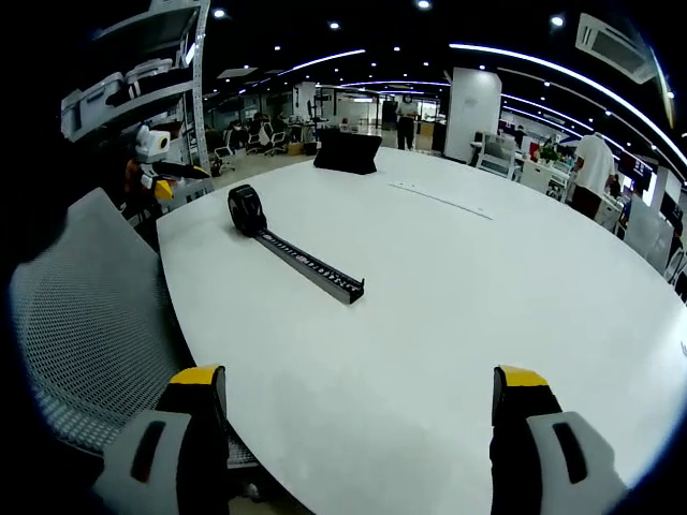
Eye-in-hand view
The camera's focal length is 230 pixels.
nearer the camera? point (444, 343) or the case at (247, 208)
A) point (444, 343)
B) the case at (247, 208)
A)
Work out how far the blade at (311, 265) is from the camera's viewpoint.
A) 579 mm
B) 302 mm
B)
Does the gap between the lens and point (459, 118) exceed 3000 mm?
A) Yes
B) No
A)
Taking point (411, 234) as the reference, how far behind it is point (228, 146) in depth?
A) 3181 mm
B) 1448 mm
A)
How far does the camera sit from point (434, 334)?
A) 125 mm
B) 226 mm
C) 38 mm
D) 69 mm
B)
